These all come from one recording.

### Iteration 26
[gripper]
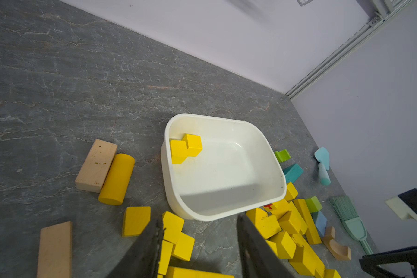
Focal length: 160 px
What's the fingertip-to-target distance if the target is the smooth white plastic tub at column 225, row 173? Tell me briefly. Something like 248mm.

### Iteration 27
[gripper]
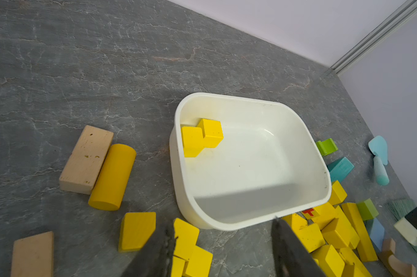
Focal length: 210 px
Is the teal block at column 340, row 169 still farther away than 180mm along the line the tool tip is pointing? yep
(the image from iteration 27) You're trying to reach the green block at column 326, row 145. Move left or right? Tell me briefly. Confirmed: right.
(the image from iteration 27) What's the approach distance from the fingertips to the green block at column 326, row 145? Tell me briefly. 323mm.
